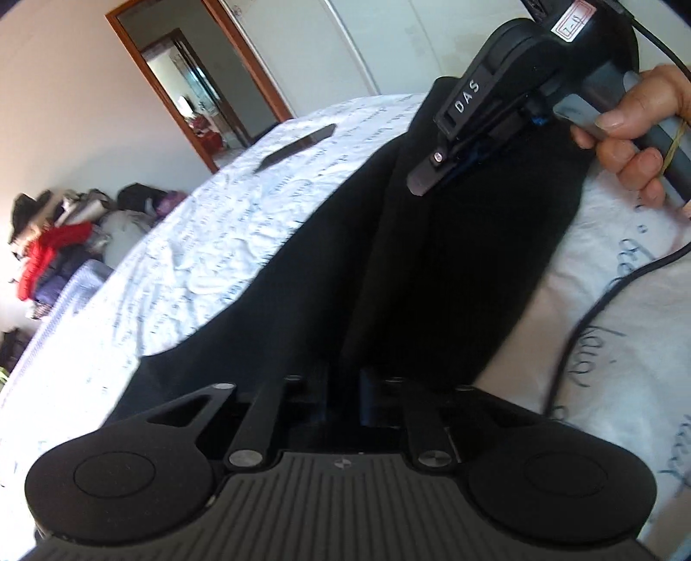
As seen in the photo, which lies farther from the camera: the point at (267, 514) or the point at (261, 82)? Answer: point at (261, 82)
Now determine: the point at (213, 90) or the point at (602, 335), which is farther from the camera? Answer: point at (213, 90)
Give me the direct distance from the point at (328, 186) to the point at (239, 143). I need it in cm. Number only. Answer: 414.6
